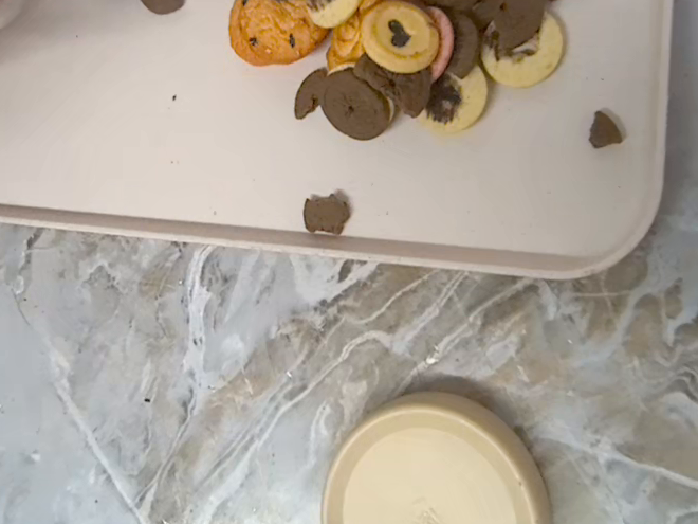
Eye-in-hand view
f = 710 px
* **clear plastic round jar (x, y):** not in view
* **the cream tray at (96, 122) observed depth:** 34 centimetres
* **the spot at pixel (108, 221) to the spot at pixel (98, 20) straight line:** 10 centimetres
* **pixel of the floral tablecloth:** can't see any floral tablecloth
* **the spot at pixel (149, 289) distance to camera:** 33 centimetres
